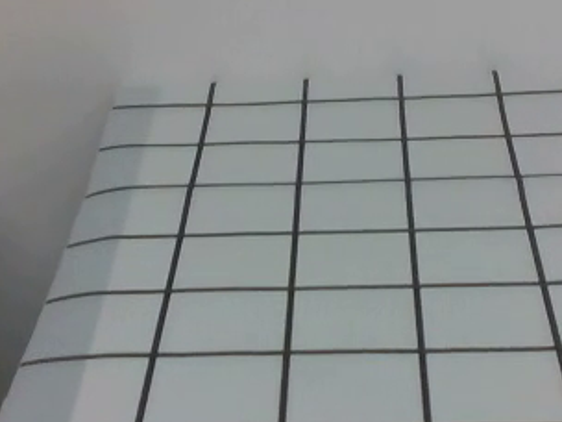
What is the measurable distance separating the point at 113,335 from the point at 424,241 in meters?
0.135

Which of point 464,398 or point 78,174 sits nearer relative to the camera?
point 464,398

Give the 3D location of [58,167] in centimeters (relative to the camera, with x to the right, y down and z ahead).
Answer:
(-12.6, -2.4, 64.0)

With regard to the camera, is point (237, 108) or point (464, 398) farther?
point (237, 108)

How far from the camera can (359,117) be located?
562 mm

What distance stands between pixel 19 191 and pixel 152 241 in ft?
0.657

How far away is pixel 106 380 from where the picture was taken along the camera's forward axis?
398mm

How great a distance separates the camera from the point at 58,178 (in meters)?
0.644

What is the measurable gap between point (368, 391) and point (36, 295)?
1.158 feet

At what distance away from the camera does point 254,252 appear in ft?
1.524

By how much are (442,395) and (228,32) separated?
0.276 m

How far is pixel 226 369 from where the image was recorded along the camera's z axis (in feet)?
1.311

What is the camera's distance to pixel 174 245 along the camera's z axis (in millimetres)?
471

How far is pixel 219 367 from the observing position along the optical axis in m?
0.401

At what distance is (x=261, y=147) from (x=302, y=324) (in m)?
0.144

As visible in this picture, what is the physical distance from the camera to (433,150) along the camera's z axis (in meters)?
0.530

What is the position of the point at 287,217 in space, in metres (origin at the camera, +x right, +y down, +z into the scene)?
(0.003, 0.003, 0.486)

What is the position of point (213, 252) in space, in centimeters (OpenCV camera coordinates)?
(-2.8, 1.7, 46.6)

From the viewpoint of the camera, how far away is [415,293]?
434 millimetres

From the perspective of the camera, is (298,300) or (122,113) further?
(122,113)

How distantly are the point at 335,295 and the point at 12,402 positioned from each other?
0.129 metres
